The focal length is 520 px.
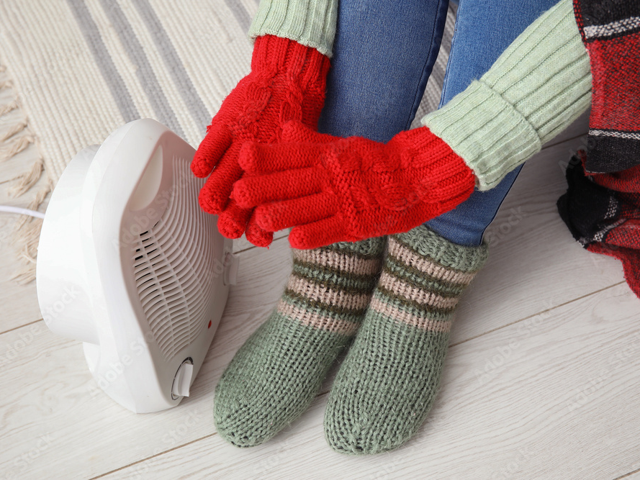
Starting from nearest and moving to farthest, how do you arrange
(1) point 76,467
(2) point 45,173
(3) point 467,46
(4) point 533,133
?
(4) point 533,133, (3) point 467,46, (1) point 76,467, (2) point 45,173

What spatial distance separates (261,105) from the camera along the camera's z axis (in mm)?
542

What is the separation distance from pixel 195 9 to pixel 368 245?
677mm

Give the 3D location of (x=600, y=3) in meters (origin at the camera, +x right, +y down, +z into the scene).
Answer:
(0.23, -0.19, 0.43)

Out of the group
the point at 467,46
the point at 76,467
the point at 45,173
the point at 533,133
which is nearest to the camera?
the point at 533,133

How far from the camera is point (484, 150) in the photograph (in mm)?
463

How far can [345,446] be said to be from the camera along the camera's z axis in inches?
25.2

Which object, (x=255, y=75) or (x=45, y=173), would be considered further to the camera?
(x=45, y=173)

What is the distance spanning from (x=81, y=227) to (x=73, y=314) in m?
0.12

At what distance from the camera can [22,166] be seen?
900 mm

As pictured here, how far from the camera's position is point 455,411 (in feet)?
2.29

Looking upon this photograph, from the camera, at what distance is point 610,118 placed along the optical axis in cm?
48

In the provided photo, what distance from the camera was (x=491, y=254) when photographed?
815mm

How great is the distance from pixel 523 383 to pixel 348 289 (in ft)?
0.91

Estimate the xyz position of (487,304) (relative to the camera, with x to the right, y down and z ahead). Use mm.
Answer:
(248, 96, 776)

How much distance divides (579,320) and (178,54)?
0.83 m

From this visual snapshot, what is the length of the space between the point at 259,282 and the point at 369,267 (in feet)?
0.66

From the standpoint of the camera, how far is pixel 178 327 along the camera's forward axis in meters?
0.64

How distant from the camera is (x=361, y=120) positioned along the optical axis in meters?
0.63

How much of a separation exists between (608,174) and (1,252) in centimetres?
92

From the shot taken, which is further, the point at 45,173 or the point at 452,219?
the point at 45,173

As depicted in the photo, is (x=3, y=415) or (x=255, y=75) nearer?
(x=255, y=75)

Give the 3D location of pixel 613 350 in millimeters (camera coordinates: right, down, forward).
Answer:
(409, 154, 736)
